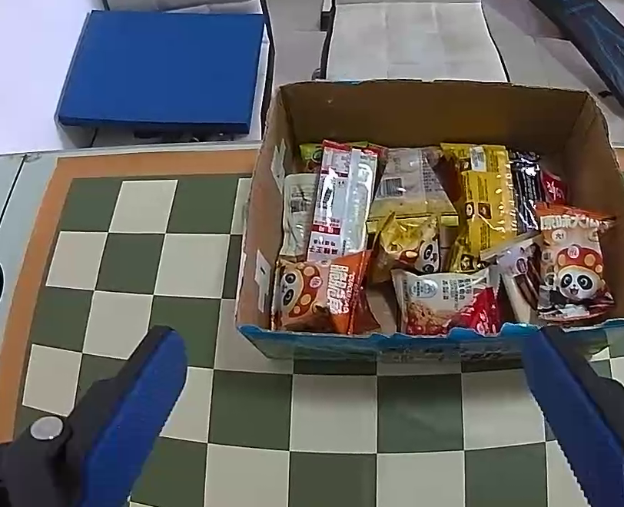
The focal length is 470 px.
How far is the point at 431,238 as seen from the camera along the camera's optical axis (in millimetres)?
396

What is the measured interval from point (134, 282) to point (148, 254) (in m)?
0.034

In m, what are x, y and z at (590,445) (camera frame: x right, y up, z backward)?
(0.053, -0.040, -0.076)

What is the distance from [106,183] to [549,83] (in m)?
1.437

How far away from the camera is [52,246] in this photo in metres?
0.514

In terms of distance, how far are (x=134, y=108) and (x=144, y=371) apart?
0.876m

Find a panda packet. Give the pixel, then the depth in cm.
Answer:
[572,276], 35.8 cm

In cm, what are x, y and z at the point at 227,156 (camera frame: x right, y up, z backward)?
(-10.0, 11.1, -53.8)

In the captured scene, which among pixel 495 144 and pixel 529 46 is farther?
pixel 529 46

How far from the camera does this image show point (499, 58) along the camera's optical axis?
3.045 feet

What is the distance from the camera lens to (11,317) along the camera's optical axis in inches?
18.92

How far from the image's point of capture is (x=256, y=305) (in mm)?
384

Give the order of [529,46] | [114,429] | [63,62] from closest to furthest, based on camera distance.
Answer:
[114,429]
[63,62]
[529,46]

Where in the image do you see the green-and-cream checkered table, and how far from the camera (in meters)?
(373, 452), 0.386 meters

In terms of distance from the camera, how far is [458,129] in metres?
0.461

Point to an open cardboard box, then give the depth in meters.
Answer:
(427, 109), 0.442 meters

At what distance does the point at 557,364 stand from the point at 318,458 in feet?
1.111

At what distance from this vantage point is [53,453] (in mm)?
72

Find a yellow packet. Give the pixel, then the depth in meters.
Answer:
(477, 194), 0.428 meters

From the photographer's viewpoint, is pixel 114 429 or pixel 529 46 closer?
pixel 114 429

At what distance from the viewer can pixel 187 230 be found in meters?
0.501
